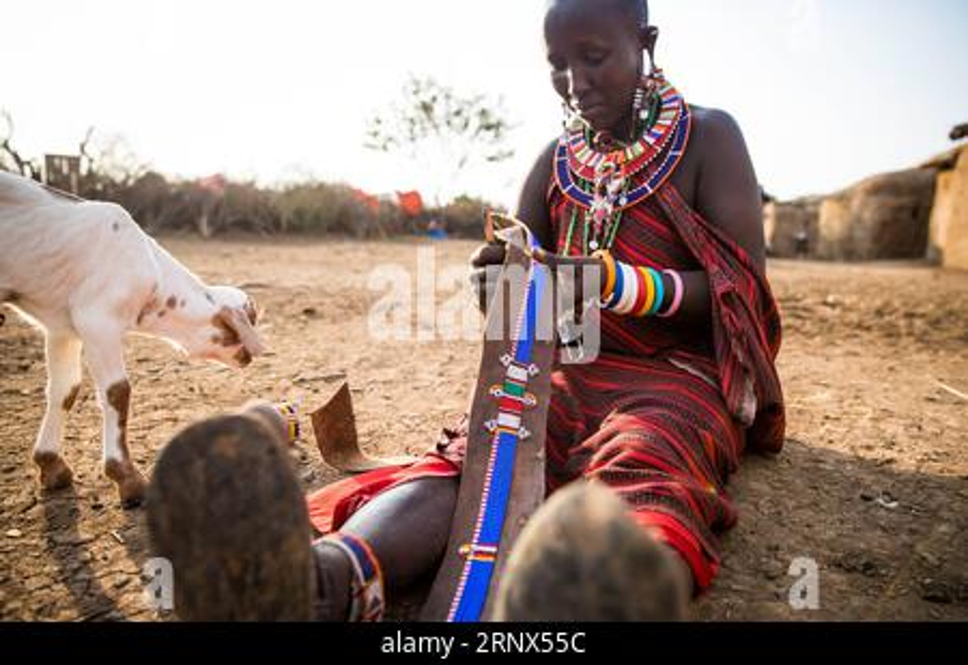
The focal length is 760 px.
**Question:** What is the distance between the camera and the beaded necklace at (x=620, y=171), in millimeters? No need to be exact. Leave out the unit.
**Answer:** 1180

